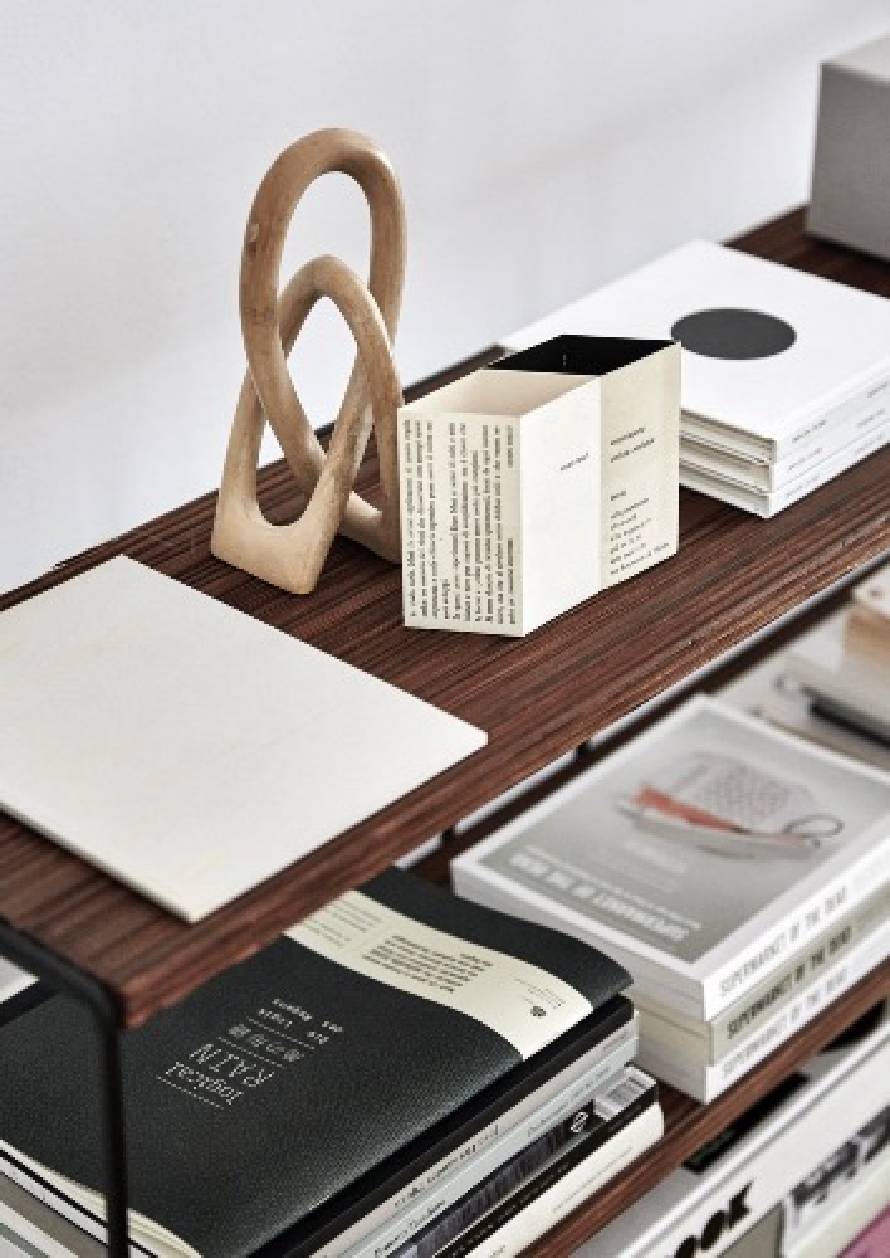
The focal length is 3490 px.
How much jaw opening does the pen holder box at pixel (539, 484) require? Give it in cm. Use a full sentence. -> Side to side, the width of the pen holder box at pixel (539, 484) is about 11.7 centimeters.
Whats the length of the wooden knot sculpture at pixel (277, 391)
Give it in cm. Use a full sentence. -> A ruler laid along the wooden knot sculpture at pixel (277, 391) would read about 20.8 centimeters.
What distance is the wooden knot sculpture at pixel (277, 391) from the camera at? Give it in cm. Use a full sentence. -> The wooden knot sculpture at pixel (277, 391) appears at a camera distance of 156.4 centimeters.
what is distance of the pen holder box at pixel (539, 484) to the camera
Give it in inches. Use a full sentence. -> From the viewpoint of this photo, the pen holder box at pixel (539, 484) is 60.0 inches away.
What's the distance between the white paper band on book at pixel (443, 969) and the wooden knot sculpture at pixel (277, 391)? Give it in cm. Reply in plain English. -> Straight-line distance, the white paper band on book at pixel (443, 969) to the wooden knot sculpture at pixel (277, 391): 33.6 centimeters.
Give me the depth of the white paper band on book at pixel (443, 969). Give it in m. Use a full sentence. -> The distance from the camera to the white paper band on book at pixel (443, 969) is 1.742 meters.
